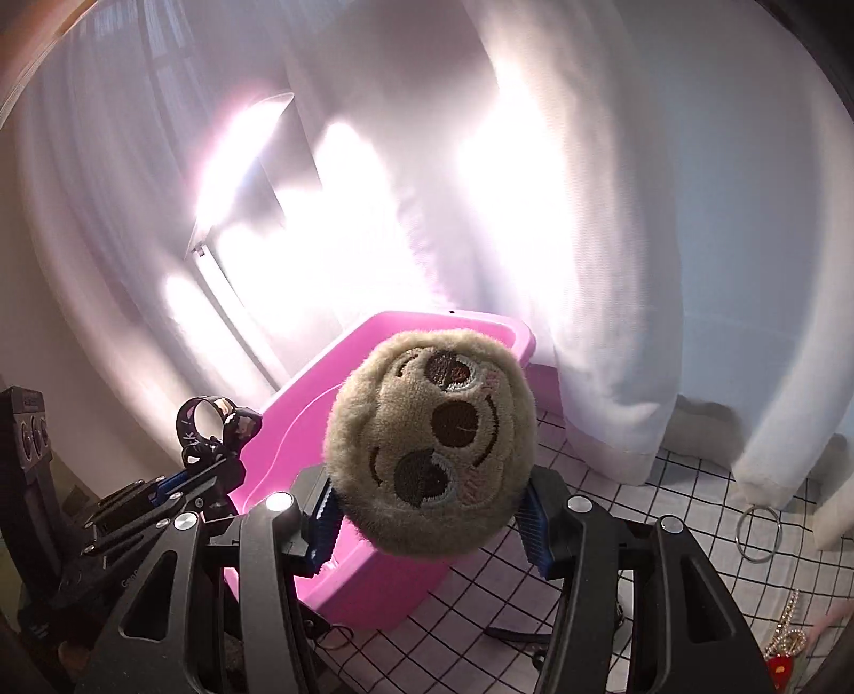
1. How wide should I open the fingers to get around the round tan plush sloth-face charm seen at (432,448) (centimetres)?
Looks like 6.1 centimetres.
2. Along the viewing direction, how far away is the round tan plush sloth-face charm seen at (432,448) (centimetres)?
Looks like 8.6 centimetres.
